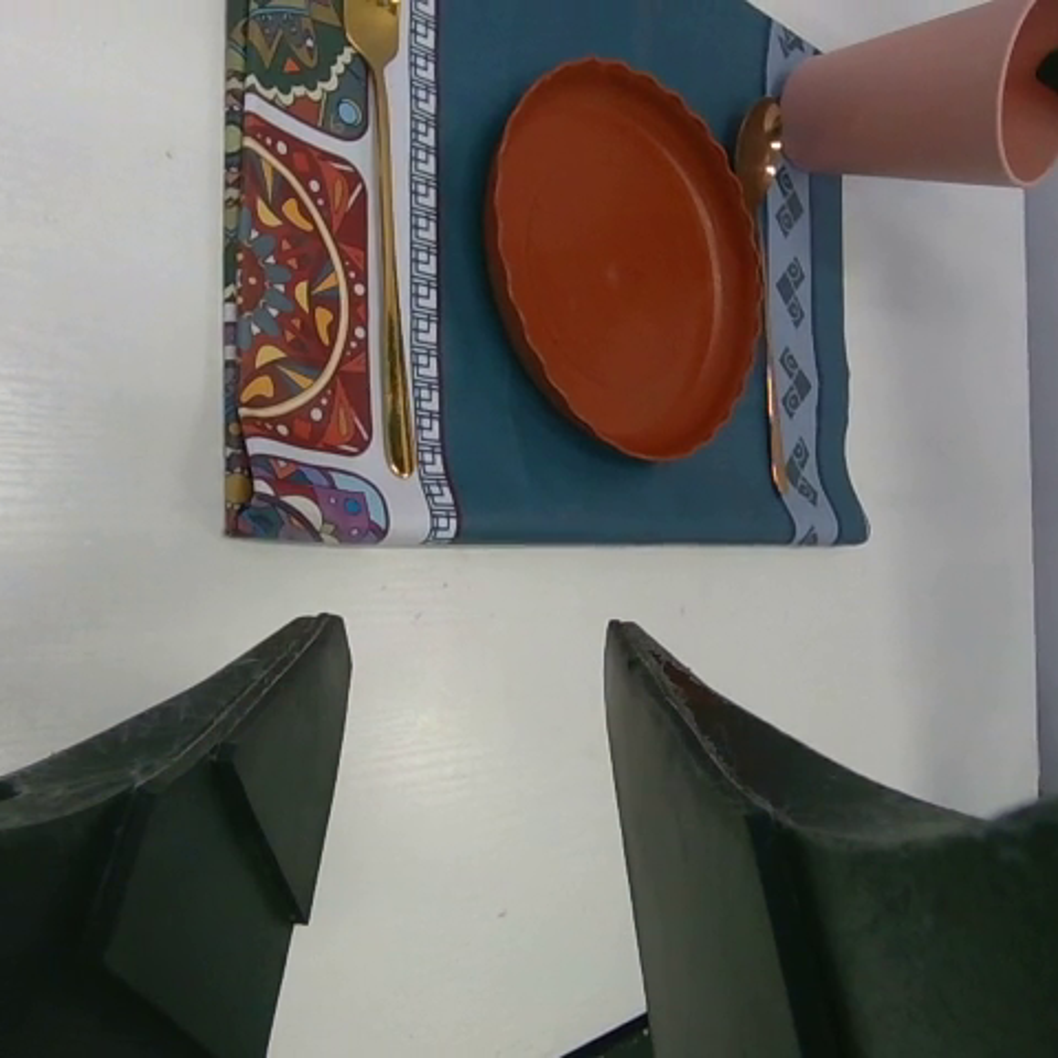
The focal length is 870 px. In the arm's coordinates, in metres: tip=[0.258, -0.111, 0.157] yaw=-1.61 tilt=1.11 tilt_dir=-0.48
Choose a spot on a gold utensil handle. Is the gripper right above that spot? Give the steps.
Gold utensil handle: at (393, 347)
Spot straight below the gripper: (170, 609)
Error right in the picture ≈ 0.074 m
Error up in the picture ≈ 0.094 m
Picture right, in the arm's axes = (cos(yaw), sin(yaw)) = (cos(-1.61), sin(-1.61)) = (-0.039, -0.999)
Picture up, in the arm's axes = (-sin(yaw), cos(yaw)) = (0.999, -0.039)
Move = error right * picture right + error up * picture up = 0.074 * (-0.039, -0.999) + 0.094 * (0.999, -0.039) = (0.091, -0.078) m
New position = tip + move = (0.258, -0.111) + (0.091, -0.078) = (0.349, -0.189) m
Distance to move = sqrt(0.091^2 + (-0.078)^2) = 0.120 m
Lined up (within 0.02 m)? 0.120 >= 0.02, so no
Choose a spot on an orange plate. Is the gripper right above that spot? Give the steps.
Orange plate: at (624, 254)
Spot straight below the gripper: (170, 609)
Error right in the picture ≈ 0.201 m
Error up in the picture ≈ 0.161 m
Picture right, in the arm's axes = (cos(yaw), sin(yaw)) = (cos(-1.61), sin(-1.61)) = (-0.039, -0.999)
Picture up, in the arm's axes = (-sin(yaw), cos(yaw)) = (0.999, -0.039)
Move = error right * picture right + error up * picture up = 0.201 * (-0.039, -0.999) + 0.161 * (0.999, -0.039) = (0.153, -0.207) m
New position = tip + move = (0.258, -0.111) + (0.153, -0.207) = (0.411, -0.318) m
Distance to move = sqrt(0.153^2 + (-0.207)^2) = 0.257 m
Lined up (within 0.02 m)? 0.257 >= 0.02, so no
